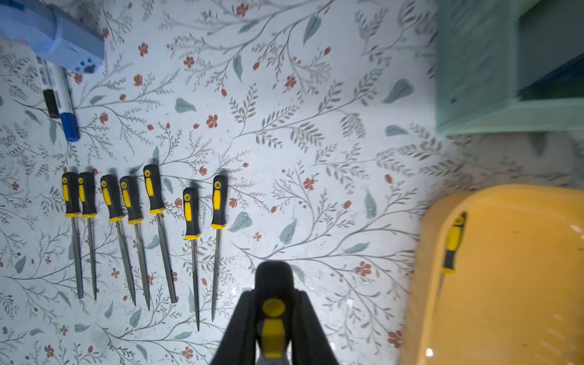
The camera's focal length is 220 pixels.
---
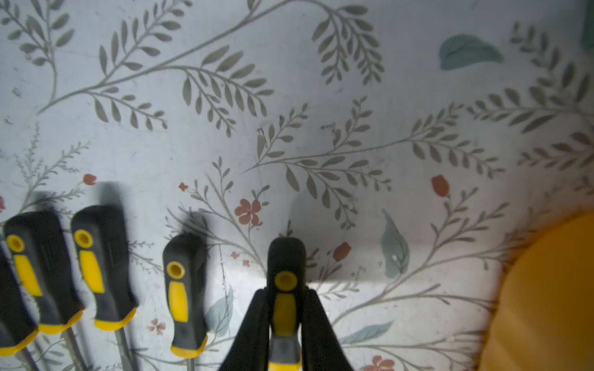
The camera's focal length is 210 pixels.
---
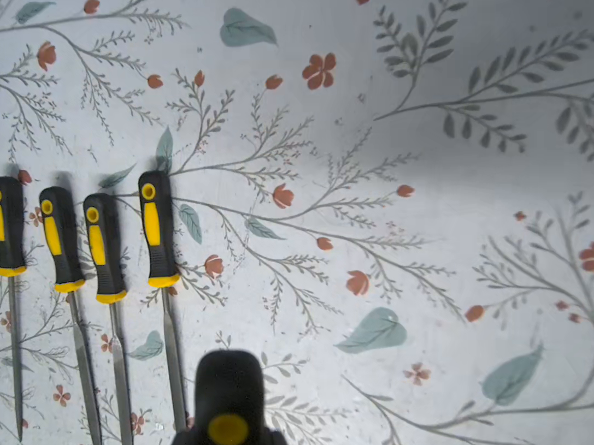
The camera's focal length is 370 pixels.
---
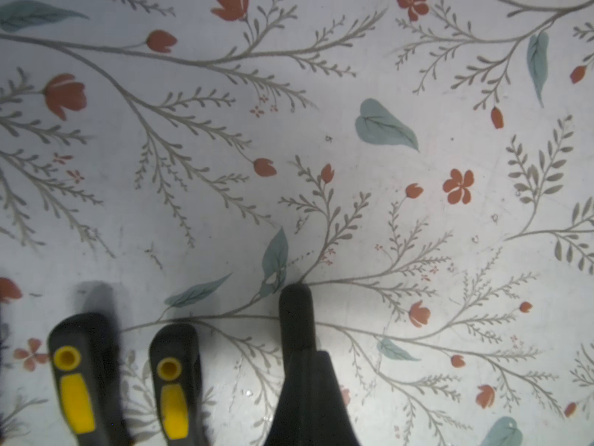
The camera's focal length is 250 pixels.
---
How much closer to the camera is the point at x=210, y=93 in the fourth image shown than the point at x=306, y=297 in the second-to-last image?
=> 9.4 cm.
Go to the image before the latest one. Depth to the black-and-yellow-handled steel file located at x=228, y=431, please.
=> Roughly 7.1 cm.
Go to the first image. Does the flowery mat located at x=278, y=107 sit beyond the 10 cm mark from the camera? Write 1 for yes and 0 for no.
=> 1
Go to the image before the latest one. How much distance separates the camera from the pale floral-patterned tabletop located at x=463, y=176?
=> Roughly 18.7 cm.
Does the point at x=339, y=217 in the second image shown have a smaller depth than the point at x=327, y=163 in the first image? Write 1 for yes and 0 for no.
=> 1
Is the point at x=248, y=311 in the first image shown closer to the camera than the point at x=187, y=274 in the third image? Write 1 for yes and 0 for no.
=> 1
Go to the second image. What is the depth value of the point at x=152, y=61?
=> Roughly 9.0 cm.
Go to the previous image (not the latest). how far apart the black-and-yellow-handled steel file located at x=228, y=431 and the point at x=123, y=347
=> Roughly 17.7 cm.
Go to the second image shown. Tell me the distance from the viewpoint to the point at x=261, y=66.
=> Roughly 8.7 cm.
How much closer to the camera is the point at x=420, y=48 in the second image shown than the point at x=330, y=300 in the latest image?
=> 3.1 cm.
